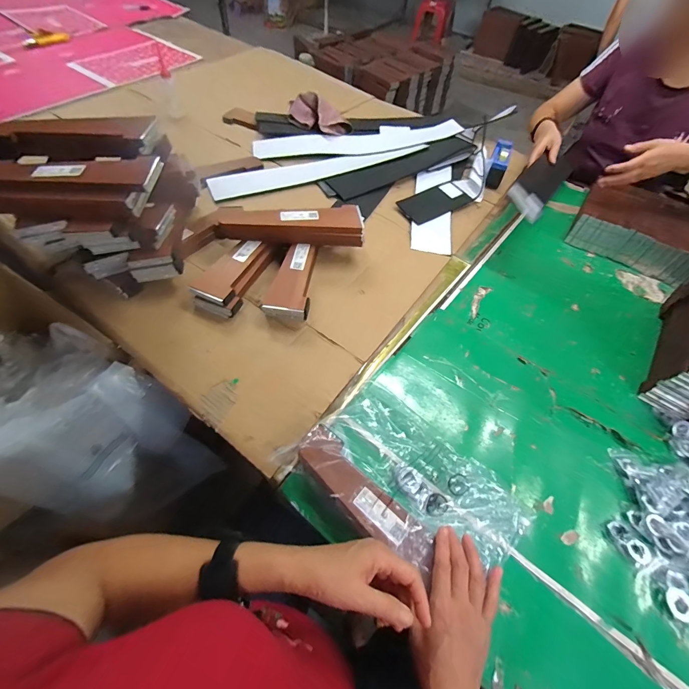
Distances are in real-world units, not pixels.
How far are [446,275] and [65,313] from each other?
920mm

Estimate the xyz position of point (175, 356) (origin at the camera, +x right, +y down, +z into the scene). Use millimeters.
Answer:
(-324, 23, 641)

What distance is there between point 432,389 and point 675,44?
3.264 ft

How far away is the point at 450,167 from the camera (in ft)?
3.12

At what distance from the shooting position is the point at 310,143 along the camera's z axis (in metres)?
0.98

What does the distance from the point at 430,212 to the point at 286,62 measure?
35.80 inches

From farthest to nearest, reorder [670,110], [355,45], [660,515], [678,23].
[355,45], [670,110], [678,23], [660,515]

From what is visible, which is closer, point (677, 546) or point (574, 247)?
point (677, 546)

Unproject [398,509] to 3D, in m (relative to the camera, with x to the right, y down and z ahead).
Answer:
(0.074, 0.226, 0.457)

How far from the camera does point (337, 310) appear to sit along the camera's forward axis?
0.69 meters

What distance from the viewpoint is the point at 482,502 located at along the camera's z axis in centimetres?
49.2

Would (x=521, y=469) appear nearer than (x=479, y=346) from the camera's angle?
Yes

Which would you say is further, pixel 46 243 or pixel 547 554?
pixel 46 243

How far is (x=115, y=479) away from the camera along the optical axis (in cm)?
65.9

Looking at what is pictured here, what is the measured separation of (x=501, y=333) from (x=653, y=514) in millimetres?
364

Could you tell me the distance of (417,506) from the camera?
0.50 metres

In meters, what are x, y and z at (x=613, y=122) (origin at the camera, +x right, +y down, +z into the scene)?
(0.754, -0.623, 0.940)

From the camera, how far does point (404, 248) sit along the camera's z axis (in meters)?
0.81

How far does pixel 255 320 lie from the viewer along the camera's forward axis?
0.67 m

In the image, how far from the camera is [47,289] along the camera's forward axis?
681 millimetres

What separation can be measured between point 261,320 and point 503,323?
19.83 inches

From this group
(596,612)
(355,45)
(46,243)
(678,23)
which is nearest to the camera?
(596,612)

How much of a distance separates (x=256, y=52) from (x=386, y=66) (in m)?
1.01
